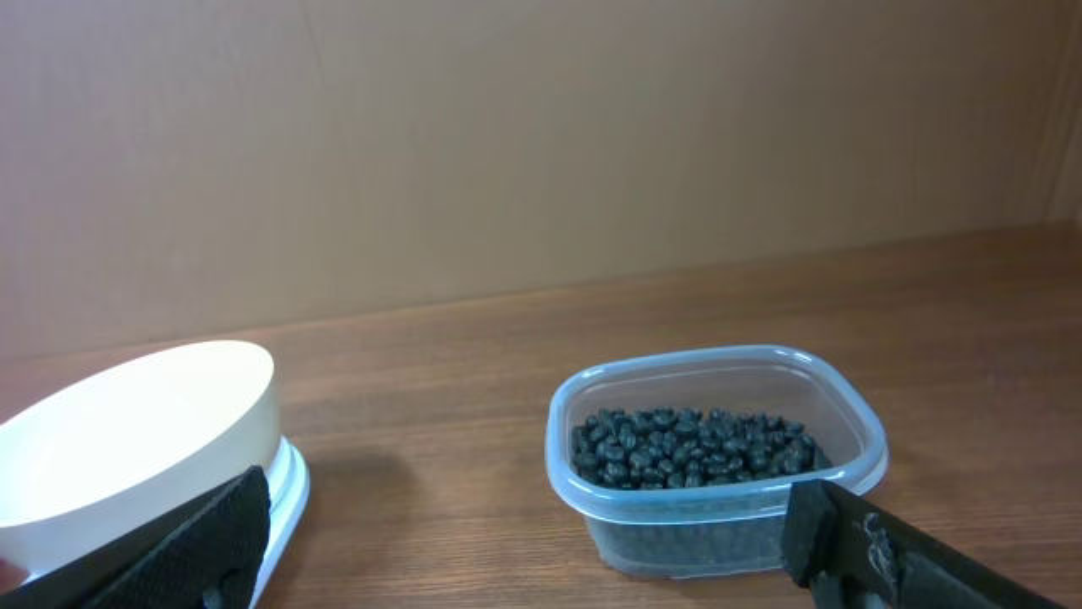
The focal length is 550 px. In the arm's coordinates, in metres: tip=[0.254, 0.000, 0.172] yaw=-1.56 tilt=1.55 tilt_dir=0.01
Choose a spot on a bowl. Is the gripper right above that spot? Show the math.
Bowl: at (673, 533)
Going straight down, the gripper lands: below the image
Gap right in the image ≈ 0.042 m
Gap up in the image ≈ 0.114 m
Image right, in the arm's axes = (cos(yaw), sin(yaw)) = (cos(-1.56), sin(-1.56)) = (0.011, -1.000)
Image up, in the arm's axes = (-sin(yaw), cos(yaw)) = (1.000, 0.011)
Move = gap right × image right + gap up × image up = 0.042 × (0.011, -1.000) + 0.114 × (1.000, 0.011) = (0.114, -0.041) m
Target = tip + move = (0.254, 0.000) + (0.114, -0.041) = (0.368, -0.041) m
Distance to move = √(0.114² + (-0.041)²) = 0.121 m
Lined up (within 0.02 m)? 0.121 ≥ 0.02, so no
